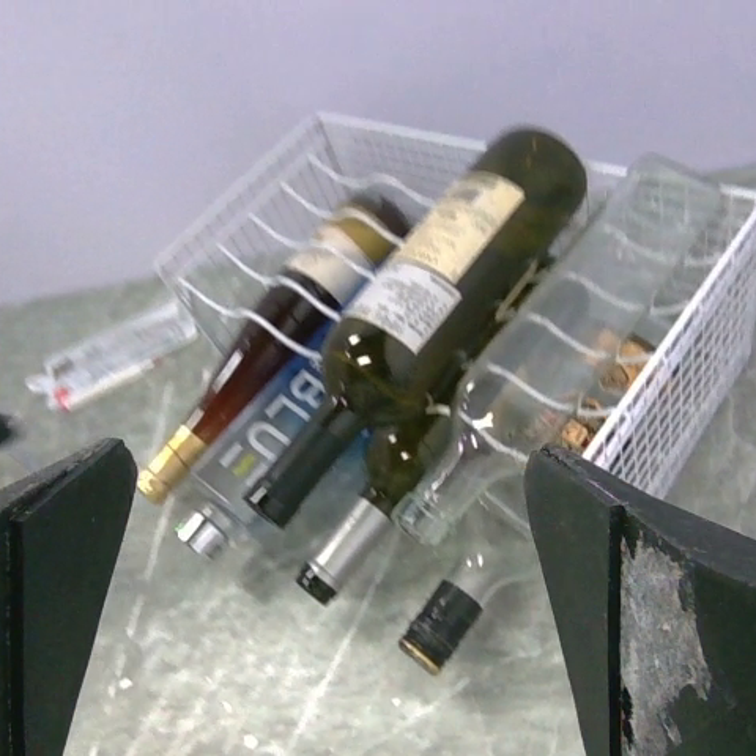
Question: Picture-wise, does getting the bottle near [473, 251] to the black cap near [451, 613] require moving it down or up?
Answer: Down.

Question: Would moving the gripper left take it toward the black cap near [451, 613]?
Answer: No.

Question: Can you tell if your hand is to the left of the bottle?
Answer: Yes.

